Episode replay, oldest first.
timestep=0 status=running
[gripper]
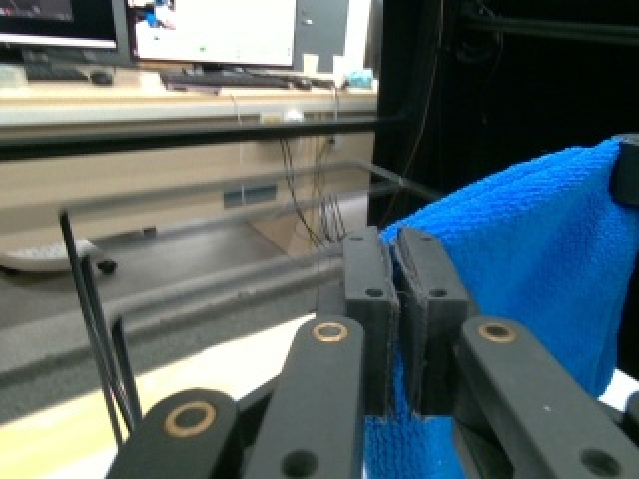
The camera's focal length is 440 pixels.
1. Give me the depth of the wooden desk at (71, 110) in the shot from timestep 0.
1.13 meters
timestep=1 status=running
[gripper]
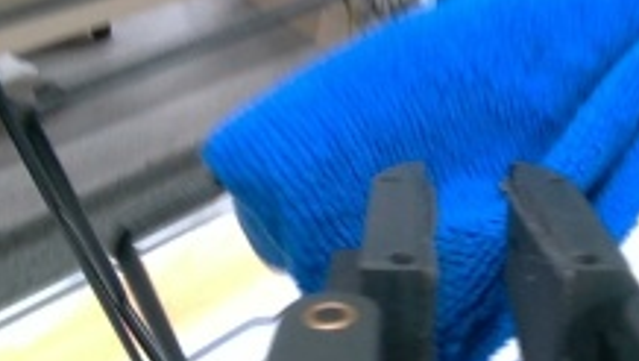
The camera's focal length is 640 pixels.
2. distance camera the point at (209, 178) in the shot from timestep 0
1.48 meters
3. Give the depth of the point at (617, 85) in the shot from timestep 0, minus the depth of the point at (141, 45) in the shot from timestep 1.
-0.88 meters
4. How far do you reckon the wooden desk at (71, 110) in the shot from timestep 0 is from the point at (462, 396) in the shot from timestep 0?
1.29 meters
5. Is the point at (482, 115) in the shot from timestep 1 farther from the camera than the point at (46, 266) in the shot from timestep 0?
No
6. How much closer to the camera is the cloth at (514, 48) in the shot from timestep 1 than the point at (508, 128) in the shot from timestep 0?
1.24 meters
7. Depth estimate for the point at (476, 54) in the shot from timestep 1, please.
0.15 meters
